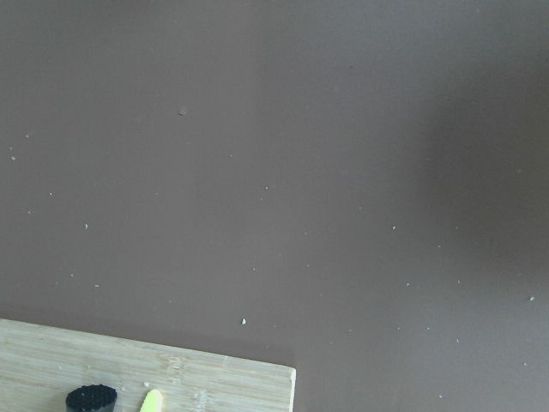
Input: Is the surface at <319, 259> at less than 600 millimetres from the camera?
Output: yes
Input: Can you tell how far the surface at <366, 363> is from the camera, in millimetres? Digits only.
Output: 277
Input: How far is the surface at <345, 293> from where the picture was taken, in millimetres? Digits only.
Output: 279
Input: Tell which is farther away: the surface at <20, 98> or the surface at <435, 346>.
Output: surface at <20, 98>
